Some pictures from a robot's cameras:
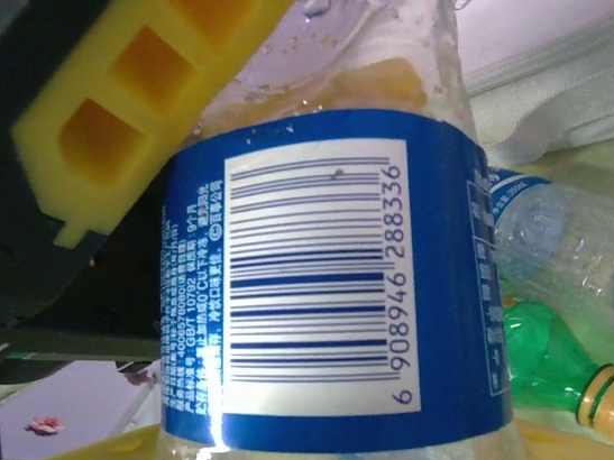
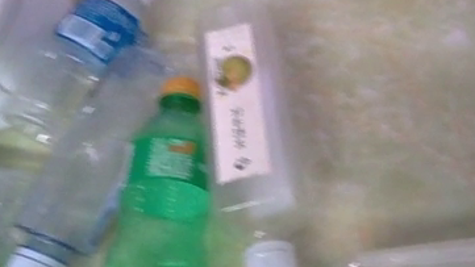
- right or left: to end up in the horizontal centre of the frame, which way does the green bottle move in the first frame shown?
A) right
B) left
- B
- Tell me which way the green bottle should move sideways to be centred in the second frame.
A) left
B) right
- B
